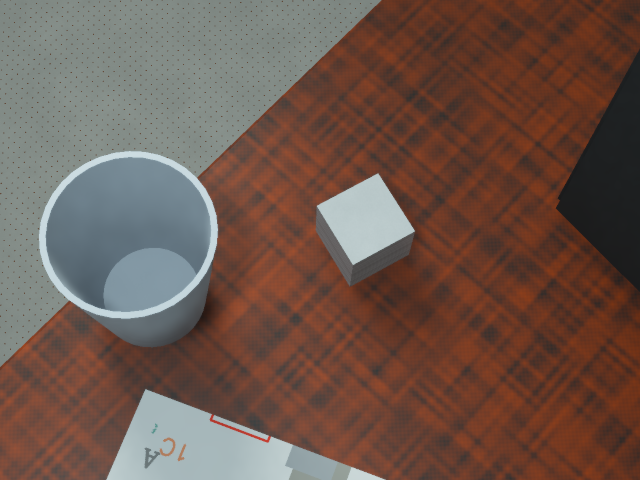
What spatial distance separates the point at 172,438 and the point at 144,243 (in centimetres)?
11.0

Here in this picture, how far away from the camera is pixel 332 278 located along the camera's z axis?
645 mm

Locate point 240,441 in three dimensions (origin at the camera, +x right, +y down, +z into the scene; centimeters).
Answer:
(-3.9, 9.9, 59.0)

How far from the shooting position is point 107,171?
569 millimetres

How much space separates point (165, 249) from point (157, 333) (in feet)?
0.226

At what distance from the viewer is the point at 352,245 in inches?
24.13

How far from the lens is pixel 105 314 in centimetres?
53.6

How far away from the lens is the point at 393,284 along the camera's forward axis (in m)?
0.645

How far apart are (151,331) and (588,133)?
0.893 ft

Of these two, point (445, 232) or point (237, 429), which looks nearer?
point (237, 429)

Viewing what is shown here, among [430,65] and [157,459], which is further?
[430,65]

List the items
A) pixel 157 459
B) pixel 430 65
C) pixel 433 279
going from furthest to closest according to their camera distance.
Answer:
pixel 430 65 → pixel 433 279 → pixel 157 459

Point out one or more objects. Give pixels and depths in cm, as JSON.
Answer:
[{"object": "cup", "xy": [132, 245], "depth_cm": 63.8}]

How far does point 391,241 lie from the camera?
614 mm

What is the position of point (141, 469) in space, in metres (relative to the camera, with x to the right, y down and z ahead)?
(-0.087, 0.111, 0.585)

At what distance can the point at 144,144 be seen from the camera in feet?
5.414

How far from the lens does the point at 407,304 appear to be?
25.25 inches

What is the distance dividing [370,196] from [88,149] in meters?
1.085
